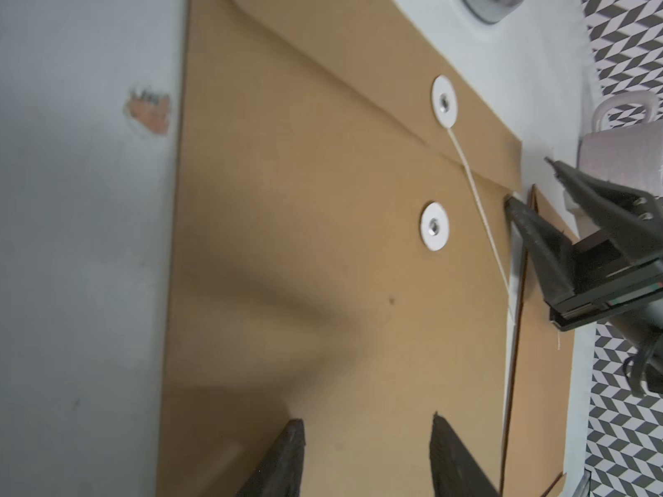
How far off is the spot at <502, 119> from whoever took this picture? Answer: Approximately 0.213 metres
Length of the straight line joining the spot at <494, 275> and the spot at <502, 119>? Answer: Approximately 0.114 metres
how far away is the spot at <75, 156> from the camera in this shot Answer: Approximately 0.067 metres
Which is farther out, the spot at <282, 332> or the spot at <494, 275>? Answer: The spot at <494, 275>
how far is the spot at <75, 156> from the spot at <362, 235> in real life Answer: Approximately 0.088 metres
Find the distance between the spot at <67, 223> and the camera. Answer: Approximately 0.066 metres
